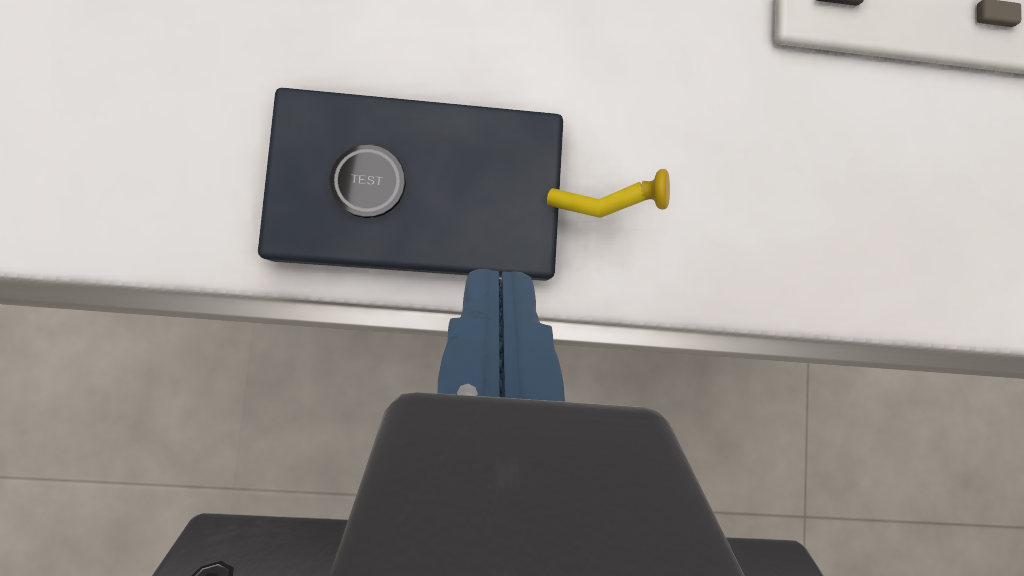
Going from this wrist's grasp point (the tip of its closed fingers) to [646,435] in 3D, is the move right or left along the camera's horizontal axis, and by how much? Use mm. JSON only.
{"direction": "right", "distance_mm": 19}

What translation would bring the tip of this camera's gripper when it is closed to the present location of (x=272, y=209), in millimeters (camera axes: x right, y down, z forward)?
(-122, -43, 74)

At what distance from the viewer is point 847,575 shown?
3.269 feet

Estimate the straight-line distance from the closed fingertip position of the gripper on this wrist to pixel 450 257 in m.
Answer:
0.09

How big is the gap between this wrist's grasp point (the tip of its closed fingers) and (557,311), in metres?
0.10

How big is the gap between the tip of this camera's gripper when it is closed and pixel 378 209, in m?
0.11

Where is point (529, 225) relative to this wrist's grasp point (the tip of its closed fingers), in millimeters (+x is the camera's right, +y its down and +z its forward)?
(15, -36, 84)

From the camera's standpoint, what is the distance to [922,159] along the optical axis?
0.960 ft

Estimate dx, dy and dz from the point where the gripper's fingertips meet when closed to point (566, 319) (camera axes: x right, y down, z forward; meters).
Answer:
(0.037, 0.017, 0.100)

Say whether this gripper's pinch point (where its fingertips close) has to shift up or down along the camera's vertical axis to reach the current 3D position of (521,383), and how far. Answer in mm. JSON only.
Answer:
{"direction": "down", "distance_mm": 21}

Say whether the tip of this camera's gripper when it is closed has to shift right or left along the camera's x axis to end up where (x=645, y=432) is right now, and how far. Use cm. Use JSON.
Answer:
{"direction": "right", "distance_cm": 1.9}

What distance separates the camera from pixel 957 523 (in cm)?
102.3

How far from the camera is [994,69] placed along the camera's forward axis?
0.30 meters

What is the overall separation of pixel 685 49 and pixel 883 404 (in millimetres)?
1120

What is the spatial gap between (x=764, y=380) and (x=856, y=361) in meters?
0.84

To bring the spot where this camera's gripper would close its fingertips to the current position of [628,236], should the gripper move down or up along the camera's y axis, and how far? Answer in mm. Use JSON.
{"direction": "up", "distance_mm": 32}

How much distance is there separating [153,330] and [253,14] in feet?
2.99

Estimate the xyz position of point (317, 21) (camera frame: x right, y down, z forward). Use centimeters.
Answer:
(-11.5, -15.7, 27.1)

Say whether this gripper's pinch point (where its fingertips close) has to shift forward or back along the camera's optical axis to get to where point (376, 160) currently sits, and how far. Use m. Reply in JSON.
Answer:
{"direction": "forward", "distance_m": 0.078}

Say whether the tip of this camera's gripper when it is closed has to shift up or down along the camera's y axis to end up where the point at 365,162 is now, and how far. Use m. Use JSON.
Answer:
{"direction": "up", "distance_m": 0.069}
